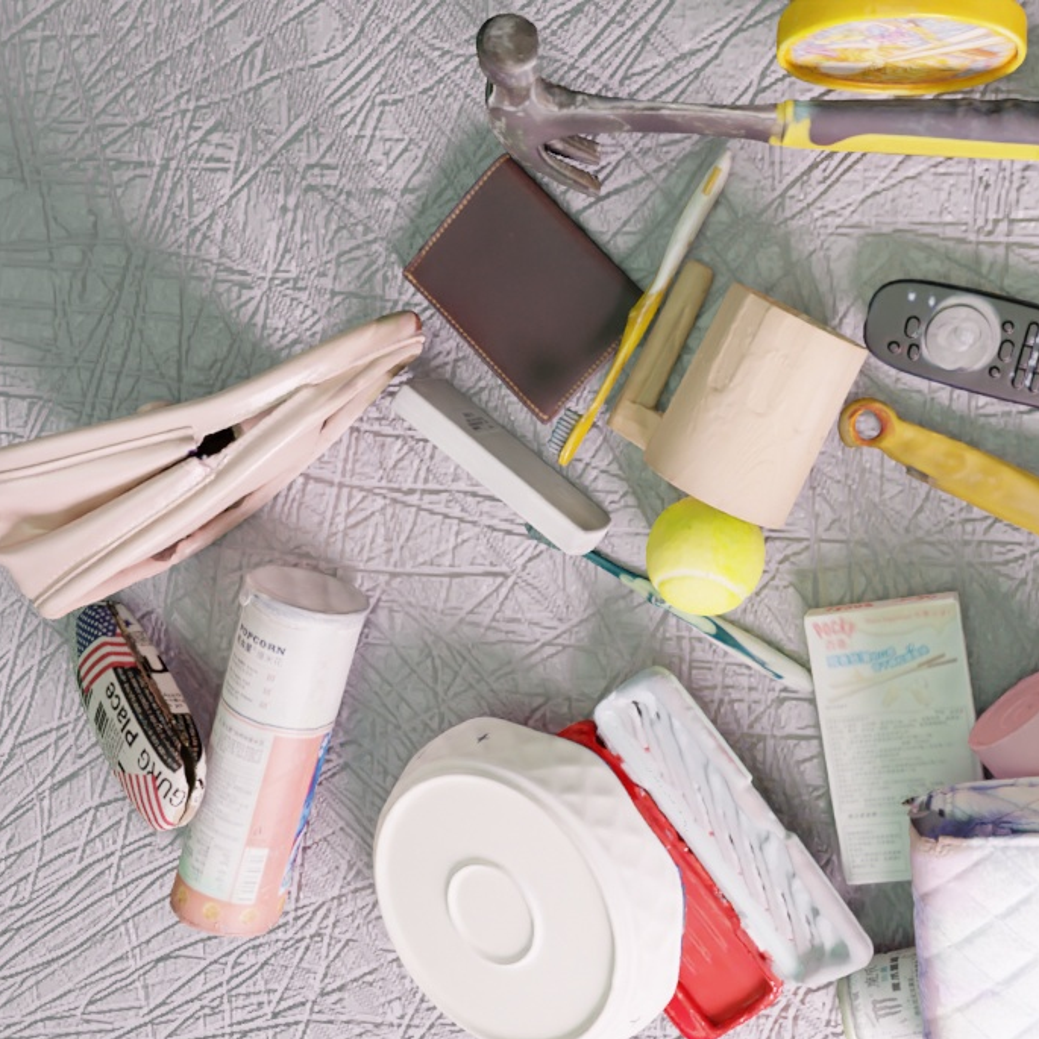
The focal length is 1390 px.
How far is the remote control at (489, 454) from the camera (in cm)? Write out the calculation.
Edges: (404, 383), (598, 545)
Real span parallel to the image plane: about 14.1 cm
Span in the image = sqrt((598 - 404)^2 + (545 - 383)^2) = 253 px
Depth = focal length * real span / span in the image = 1390 * 14.1 / 253 = 77.5 cm
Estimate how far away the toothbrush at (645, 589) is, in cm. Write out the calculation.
Edges: (526, 525), (810, 691)
Real span parallel to the image plane: about 18.6 cm
Span in the image = sqrt((810 - 526)^2 + (691 - 525)^2) = 329 px
Depth = focal length * real span / span in the image = 1390 * 18.6 / 329 = 78.6 cm
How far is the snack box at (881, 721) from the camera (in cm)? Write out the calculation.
Edges: (865, 602), (905, 882)
Real span parallel to the image plane: about 15.6 cm
Span in the image = sqrt((905 - 865)^2 + (882 - 602)^2) = 283 px
Depth = focal length * real span / span in the image = 1390 * 15.6 / 283 = 76.6 cm
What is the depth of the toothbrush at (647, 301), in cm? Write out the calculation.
Edges: (728, 152), (561, 465)
Real span parallel to the image plane: about 19.1 cm
Span in the image = sqrt((728 - 561)^2 + (465 - 152)^2) = 355 px
Depth = focal length * real span / span in the image = 1390 * 19.1 / 355 = 74.8 cm
